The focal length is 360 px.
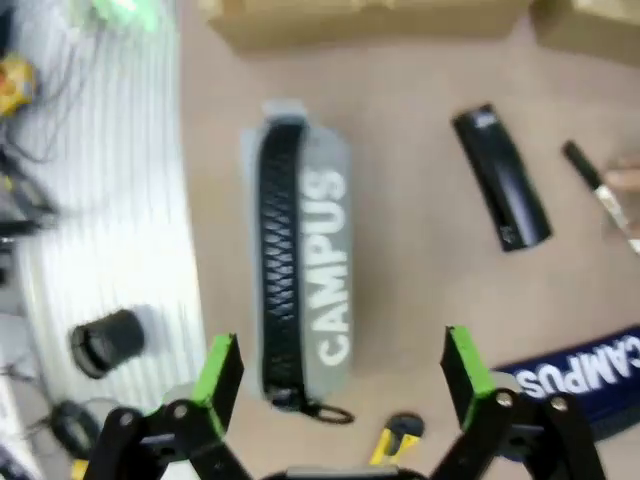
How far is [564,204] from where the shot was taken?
275mm

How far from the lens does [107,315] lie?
1.590ft

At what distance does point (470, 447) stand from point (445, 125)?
0.874ft

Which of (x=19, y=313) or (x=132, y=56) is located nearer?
(x=132, y=56)

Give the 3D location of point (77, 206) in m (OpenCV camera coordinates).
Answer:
(-0.395, -0.068, 0.503)

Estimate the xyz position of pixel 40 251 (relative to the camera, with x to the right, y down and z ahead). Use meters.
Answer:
(-0.506, 0.006, 0.526)

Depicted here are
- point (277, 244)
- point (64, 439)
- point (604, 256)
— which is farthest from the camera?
point (64, 439)

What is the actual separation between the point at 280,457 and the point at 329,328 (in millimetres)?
171

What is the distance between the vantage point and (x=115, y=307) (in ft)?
1.675

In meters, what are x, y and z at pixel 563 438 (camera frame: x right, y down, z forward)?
(0.062, 0.049, 0.069)

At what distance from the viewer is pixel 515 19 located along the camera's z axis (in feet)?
0.710

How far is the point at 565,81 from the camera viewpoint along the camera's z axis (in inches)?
10.26

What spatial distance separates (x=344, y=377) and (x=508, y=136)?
0.774 ft

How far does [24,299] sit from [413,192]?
715 mm

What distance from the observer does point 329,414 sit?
0.324m

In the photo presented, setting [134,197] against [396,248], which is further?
[134,197]

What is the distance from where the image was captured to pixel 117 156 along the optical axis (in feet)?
1.582

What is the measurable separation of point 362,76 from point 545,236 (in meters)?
0.197

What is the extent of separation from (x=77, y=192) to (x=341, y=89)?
465 millimetres

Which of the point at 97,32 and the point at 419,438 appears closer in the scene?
the point at 419,438

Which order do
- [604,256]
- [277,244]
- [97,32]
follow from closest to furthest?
[277,244]
[604,256]
[97,32]

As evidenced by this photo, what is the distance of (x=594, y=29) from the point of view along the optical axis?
0.197m

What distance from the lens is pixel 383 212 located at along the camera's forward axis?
0.299m
